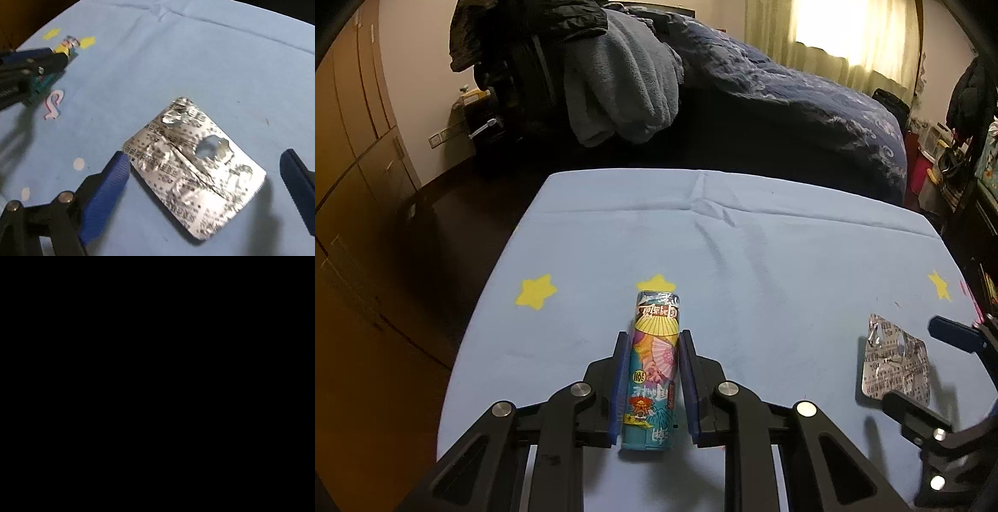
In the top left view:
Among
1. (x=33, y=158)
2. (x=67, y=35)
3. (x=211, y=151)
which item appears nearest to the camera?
(x=211, y=151)

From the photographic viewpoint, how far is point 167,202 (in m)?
0.117

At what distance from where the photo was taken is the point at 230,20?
206 millimetres

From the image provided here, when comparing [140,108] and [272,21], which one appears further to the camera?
[272,21]

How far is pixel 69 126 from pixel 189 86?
10.4 cm

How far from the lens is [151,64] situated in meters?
0.185

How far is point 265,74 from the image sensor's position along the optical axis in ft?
0.524

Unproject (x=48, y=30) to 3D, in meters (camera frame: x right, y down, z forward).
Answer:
(-0.167, -0.130, 0.260)

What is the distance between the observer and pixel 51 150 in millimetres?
155

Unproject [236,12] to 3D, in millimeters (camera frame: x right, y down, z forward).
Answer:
(90, -136, 213)

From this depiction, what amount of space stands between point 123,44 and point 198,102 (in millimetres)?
107

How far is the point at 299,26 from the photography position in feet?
0.614

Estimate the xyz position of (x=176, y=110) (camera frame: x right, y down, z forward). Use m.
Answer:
(0.013, -0.012, 0.144)

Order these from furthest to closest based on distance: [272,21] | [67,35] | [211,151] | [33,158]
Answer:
[67,35] > [272,21] > [33,158] > [211,151]

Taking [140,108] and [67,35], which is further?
[67,35]

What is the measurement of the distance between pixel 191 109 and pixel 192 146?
1.02 inches

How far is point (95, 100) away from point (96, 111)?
0.038 feet

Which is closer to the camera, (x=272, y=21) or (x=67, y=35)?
(x=272, y=21)

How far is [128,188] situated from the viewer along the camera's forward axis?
0.132m

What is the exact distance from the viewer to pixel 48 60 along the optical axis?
0.544ft

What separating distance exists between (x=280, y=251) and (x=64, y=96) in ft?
0.664

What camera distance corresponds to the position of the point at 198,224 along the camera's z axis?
0.107 meters

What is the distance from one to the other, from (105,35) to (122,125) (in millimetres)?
124
